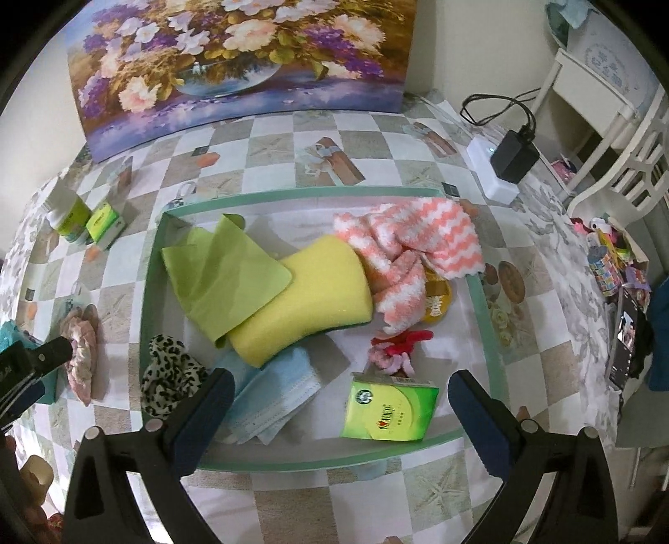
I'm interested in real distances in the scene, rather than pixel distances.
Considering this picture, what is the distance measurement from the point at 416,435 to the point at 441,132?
426 mm

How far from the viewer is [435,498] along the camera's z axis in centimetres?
15.9

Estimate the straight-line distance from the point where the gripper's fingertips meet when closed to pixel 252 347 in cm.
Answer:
5.8

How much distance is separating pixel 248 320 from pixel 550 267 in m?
0.367

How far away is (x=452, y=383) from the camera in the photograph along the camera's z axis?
0.101 m

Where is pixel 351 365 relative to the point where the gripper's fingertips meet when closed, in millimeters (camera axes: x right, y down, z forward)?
(9, 20, 70)

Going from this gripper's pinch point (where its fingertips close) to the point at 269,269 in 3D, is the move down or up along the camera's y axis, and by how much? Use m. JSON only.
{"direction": "up", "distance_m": 0.055}

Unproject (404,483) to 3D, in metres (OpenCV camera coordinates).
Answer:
(0.054, 0.157, 0.166)

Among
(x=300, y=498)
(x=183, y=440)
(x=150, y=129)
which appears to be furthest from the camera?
(x=150, y=129)

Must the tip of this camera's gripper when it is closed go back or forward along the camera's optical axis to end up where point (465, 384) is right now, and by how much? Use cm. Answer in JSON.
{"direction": "back", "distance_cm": 3.9}

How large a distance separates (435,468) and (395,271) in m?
0.172

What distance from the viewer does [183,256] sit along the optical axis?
211mm

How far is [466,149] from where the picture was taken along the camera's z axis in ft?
1.082

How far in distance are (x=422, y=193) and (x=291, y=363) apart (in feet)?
0.680

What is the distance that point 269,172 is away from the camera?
26.9 centimetres

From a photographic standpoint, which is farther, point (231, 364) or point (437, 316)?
point (437, 316)

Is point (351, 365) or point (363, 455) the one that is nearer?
point (363, 455)

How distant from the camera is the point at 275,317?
15.2 cm

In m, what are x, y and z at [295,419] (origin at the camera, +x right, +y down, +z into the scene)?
(-0.034, 0.096, 0.181)

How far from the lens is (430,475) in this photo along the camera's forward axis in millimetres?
170

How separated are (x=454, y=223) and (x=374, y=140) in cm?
17.5

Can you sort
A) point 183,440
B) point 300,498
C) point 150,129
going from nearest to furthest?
point 183,440 < point 300,498 < point 150,129

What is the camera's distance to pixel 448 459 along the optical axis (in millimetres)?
177

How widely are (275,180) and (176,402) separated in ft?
0.792

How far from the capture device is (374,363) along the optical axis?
18.8 cm

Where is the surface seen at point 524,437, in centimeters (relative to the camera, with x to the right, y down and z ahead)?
(5.8, 4.5, 5.6)

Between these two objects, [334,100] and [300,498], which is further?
[334,100]
